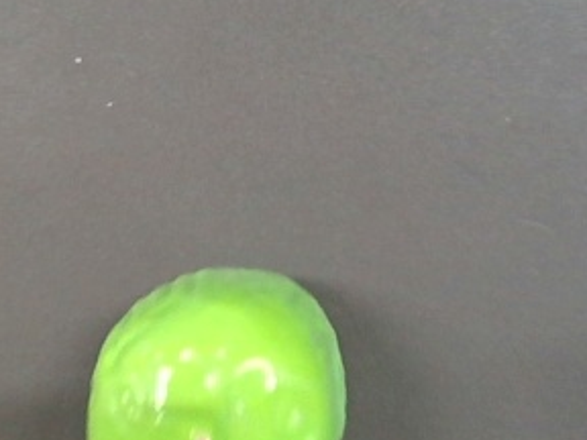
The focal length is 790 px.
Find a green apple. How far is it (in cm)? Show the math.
Position in the image: (219, 375)
Edge pixels: (88, 415), (343, 415)
Size in the image = 343 - 88 = 255 px
Actual size: about 6.0 cm
Depth = focal length * actual size / size in the image = 790 * 6.0 / 255 = 18.6 cm
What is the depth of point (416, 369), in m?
0.244
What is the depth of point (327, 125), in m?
0.244
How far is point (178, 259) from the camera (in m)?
0.250
